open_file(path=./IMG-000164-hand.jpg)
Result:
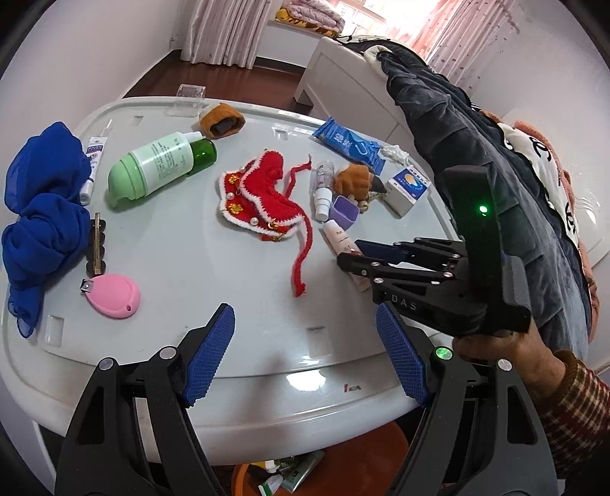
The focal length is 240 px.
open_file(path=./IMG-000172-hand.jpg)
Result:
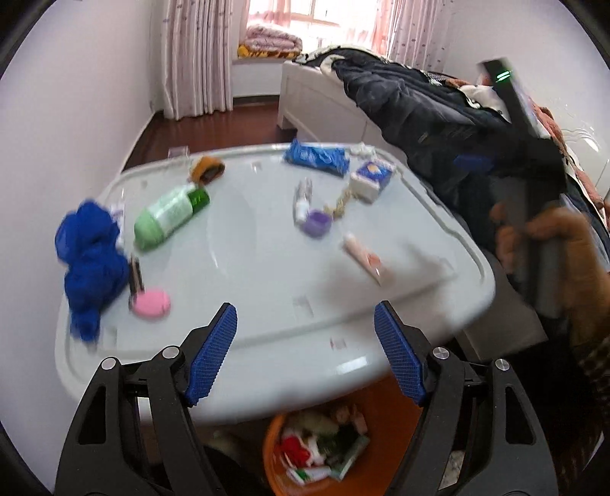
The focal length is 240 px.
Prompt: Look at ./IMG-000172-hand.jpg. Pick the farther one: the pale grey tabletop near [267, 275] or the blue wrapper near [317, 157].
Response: The blue wrapper

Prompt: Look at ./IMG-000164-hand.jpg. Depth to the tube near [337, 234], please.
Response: 23.8 cm

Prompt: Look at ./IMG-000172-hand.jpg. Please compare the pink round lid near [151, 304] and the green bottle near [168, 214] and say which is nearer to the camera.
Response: The pink round lid

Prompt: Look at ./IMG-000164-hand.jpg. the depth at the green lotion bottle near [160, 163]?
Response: 17.2 cm

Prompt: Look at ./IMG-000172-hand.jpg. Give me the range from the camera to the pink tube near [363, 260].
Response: 28.8 cm

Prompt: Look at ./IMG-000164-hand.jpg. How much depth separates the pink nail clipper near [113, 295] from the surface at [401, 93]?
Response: 36.9 cm

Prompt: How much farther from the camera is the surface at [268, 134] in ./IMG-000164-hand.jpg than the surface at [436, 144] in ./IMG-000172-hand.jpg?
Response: 14.9 cm

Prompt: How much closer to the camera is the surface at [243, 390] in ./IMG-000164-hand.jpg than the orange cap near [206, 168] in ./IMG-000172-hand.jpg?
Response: 20.1 cm

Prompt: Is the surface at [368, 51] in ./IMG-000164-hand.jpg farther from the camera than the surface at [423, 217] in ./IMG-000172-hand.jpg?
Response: Yes

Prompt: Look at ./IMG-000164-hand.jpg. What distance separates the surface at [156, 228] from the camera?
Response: 17.8 cm

